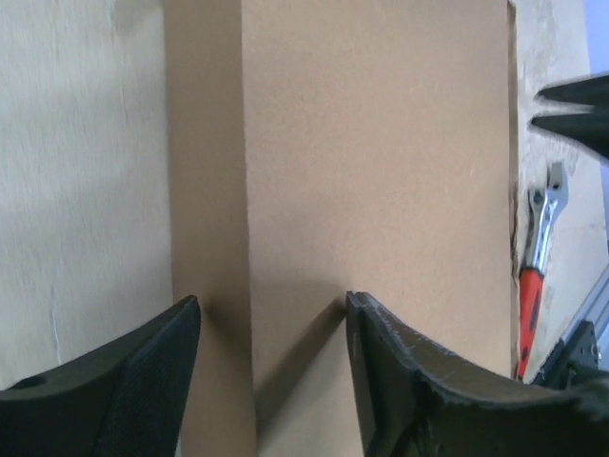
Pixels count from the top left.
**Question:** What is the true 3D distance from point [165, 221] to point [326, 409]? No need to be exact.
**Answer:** That's roughly 4 inches.

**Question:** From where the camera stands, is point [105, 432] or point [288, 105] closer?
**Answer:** Going with point [105, 432].

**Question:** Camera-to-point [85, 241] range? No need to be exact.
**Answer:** About 6 inches.

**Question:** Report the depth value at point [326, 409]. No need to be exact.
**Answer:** 6 inches or so.

